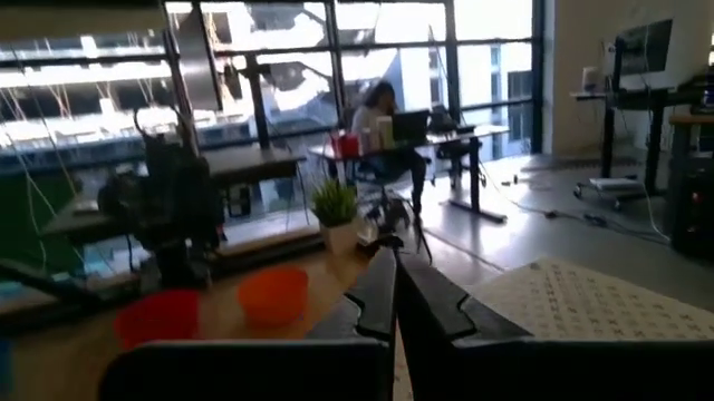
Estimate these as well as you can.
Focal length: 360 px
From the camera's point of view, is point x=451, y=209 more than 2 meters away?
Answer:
yes
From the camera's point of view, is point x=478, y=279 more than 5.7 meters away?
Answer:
no
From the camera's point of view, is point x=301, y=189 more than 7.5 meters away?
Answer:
no
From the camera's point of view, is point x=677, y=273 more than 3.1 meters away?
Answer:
no
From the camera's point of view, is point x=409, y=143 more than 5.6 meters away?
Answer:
no
